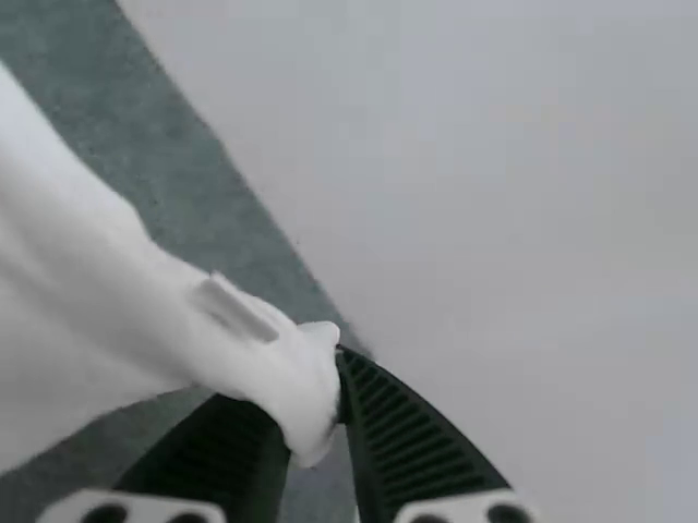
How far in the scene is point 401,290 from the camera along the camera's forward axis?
0.596m

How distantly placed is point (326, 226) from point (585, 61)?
303mm

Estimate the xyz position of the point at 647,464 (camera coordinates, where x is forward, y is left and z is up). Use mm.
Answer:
(583, -357, -245)

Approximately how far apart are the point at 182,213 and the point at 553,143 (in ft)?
1.152

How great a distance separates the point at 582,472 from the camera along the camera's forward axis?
0.617 meters

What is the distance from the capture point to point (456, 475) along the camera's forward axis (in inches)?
3.45

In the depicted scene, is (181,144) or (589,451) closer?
(181,144)

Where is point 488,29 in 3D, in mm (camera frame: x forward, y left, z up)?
(435, -126, 199)

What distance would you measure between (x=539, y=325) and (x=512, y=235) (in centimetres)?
11.7

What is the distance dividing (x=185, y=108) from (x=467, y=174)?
294mm

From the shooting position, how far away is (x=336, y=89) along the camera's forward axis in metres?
0.495

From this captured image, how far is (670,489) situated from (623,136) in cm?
43.4

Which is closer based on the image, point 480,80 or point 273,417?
point 273,417

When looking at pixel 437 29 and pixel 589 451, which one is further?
pixel 589 451

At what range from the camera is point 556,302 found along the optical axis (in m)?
0.545

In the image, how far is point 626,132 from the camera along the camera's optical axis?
44.5cm

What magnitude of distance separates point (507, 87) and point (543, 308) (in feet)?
0.808

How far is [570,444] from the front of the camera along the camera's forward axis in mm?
610

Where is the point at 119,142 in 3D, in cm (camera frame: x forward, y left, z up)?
(41.4, 18.7, 9.5)

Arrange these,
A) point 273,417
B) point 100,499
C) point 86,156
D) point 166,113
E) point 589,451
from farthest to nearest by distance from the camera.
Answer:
point 589,451 → point 166,113 → point 86,156 → point 273,417 → point 100,499

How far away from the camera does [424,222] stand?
54.3 cm

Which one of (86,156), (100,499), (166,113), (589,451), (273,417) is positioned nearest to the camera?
(100,499)

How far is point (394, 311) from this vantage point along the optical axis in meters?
0.614
